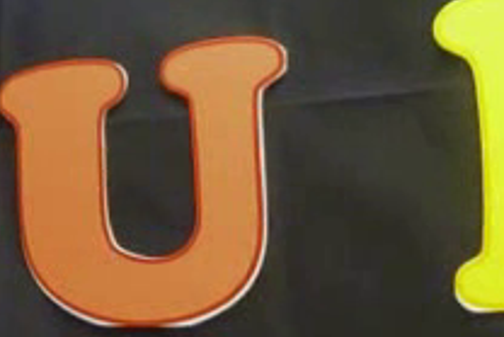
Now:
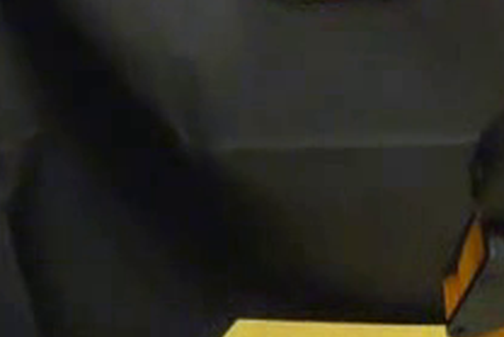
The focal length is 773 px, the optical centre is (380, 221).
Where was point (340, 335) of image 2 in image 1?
out of view
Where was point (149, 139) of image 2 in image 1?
out of view
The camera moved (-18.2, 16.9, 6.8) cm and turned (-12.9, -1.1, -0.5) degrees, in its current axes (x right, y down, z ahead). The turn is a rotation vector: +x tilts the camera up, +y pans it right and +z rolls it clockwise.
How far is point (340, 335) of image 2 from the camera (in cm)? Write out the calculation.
Same point in image 1: out of view, so can't triangulate
Depth by eye ≈ 71.3 cm
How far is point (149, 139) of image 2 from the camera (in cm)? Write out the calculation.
Same point in image 1: out of view, so can't triangulate
Depth by eye ≈ 69.7 cm
